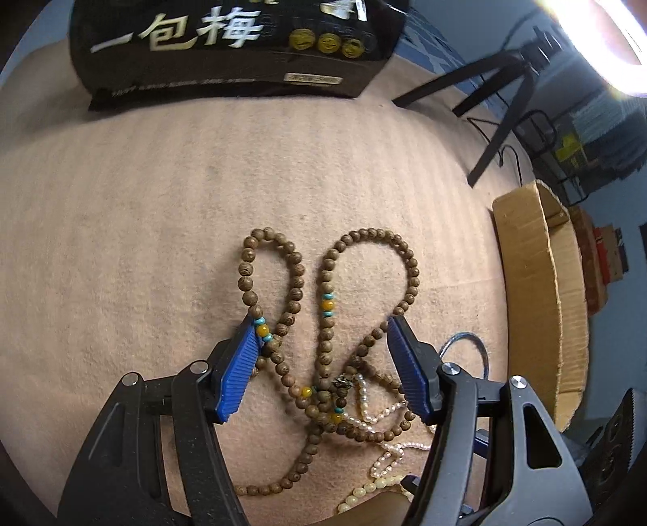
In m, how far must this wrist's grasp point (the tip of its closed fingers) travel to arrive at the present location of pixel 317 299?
0.012

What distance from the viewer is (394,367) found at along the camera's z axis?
0.135m

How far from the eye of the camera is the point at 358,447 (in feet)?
0.367

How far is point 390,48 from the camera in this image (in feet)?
0.462

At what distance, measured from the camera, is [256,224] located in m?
0.130

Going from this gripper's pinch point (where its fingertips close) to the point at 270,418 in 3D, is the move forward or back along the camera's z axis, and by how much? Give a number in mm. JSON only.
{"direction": "back", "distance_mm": 28}

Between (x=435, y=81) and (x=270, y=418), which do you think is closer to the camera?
(x=270, y=418)

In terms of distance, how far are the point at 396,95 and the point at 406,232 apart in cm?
17.2

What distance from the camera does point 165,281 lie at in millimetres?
104

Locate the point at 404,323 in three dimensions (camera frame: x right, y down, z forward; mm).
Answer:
(37, 31, 106)

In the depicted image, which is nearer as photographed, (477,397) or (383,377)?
(477,397)

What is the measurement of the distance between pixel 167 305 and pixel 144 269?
0.022m

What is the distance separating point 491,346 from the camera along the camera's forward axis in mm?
171

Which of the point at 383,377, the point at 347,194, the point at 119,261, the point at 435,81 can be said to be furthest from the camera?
the point at 435,81

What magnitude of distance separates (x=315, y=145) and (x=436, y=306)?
0.456 ft

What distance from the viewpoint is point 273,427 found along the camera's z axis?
0.333 ft

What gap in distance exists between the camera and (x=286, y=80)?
150 millimetres

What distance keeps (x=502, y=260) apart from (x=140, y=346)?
0.979 ft

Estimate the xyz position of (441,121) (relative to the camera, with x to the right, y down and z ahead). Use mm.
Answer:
(142, -161, 248)

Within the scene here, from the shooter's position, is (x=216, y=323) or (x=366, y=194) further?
(x=366, y=194)

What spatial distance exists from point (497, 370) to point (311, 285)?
0.624 feet

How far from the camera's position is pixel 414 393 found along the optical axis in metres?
0.074

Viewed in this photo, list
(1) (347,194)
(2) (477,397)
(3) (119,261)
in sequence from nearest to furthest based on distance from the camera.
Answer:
1. (2) (477,397)
2. (3) (119,261)
3. (1) (347,194)

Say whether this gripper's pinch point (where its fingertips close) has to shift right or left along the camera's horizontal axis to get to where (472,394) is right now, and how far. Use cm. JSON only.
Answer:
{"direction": "right", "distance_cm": 4.6}

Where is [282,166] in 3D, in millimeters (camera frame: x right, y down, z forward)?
(-26, -55, 146)

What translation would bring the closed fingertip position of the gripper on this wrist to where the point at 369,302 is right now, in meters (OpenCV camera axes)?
(0.026, -0.007, 0.010)

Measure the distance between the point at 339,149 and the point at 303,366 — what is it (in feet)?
0.467
